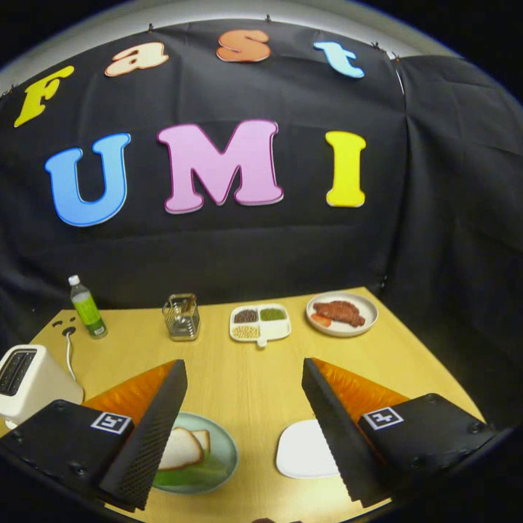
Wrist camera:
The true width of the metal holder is 92 mm.
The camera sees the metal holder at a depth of 581 mm.
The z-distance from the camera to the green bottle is 555 mm.
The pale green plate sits 280 mm from the camera.
